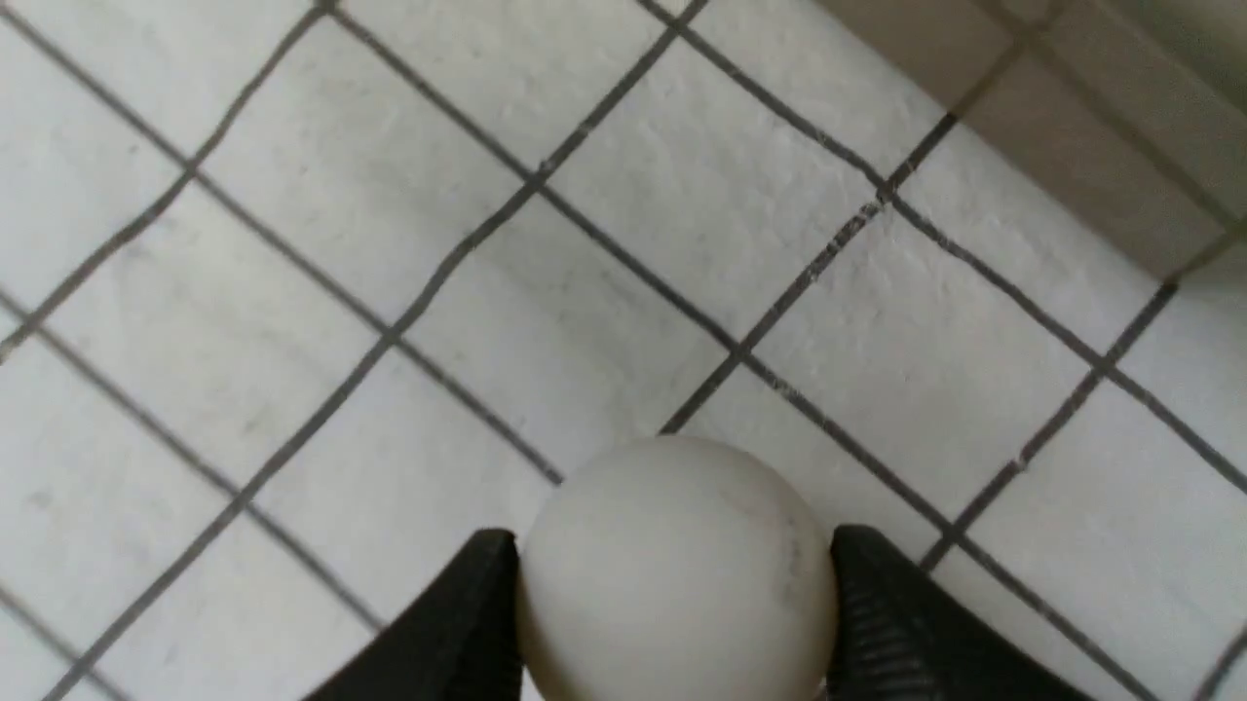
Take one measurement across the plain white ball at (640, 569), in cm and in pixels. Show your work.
Physical size ~ 3.8 cm
Opposite edges: (520, 569), (831, 569)
Size in the image = 831 - 520 = 311 px
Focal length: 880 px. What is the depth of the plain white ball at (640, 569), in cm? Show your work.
Depth = focal length * physical size / size in the image = 880 * 3.8 / 311 = 10.8 cm
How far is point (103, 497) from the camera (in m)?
0.151
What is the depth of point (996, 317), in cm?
15.4
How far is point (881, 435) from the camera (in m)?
0.152
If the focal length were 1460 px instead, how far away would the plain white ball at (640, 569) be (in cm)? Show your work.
Depth = focal length * physical size / size in the image = 1460 * 3.8 / 311 = 17.8 cm
